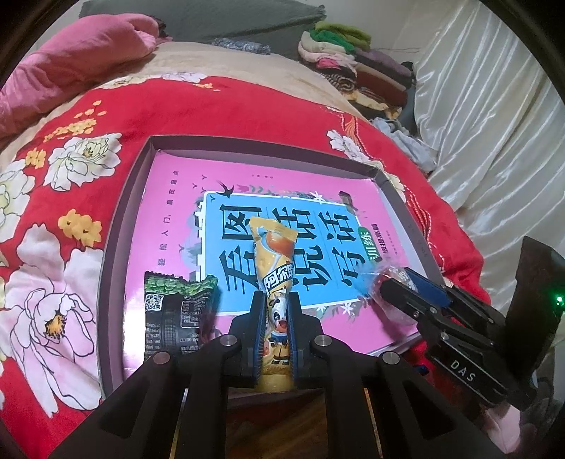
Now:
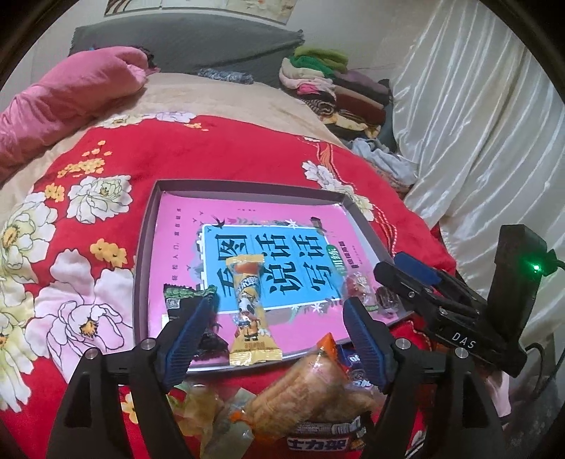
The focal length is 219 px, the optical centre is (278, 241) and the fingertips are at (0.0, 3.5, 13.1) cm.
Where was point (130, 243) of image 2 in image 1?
[108, 215]
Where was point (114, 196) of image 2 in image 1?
[98, 157]
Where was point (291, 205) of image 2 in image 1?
[316, 175]
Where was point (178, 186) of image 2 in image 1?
[177, 144]
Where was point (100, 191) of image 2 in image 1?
[83, 153]
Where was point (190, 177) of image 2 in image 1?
[193, 133]
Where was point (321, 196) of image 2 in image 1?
[351, 167]
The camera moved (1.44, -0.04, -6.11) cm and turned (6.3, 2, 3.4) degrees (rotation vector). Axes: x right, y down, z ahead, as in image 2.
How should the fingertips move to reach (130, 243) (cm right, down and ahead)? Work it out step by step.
In image 1: (108, 215)
Lens distortion: too large to triangulate
Depth ≈ 19.5 cm
Right of the camera ≈ -15.7 cm
Down from the camera ≈ 0.2 cm
Offset = (right, down, depth) - fingertips = (-15.7, 0.2, 19.5) - (0.0, 3.5, 13.1) = (-15.7, -3.3, 6.4) cm
Between the fingers? no
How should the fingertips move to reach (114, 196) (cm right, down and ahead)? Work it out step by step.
In image 1: (98, 157)
Lens distortion: too large to triangulate
Depth ≈ 21.8 cm
Right of the camera ≈ -21.0 cm
Down from the camera ≈ -5.8 cm
Offset = (right, down, depth) - fingertips = (-21.0, -5.8, 21.8) - (0.0, 3.5, 13.1) = (-21.0, -9.3, 8.7) cm
Between the fingers? no
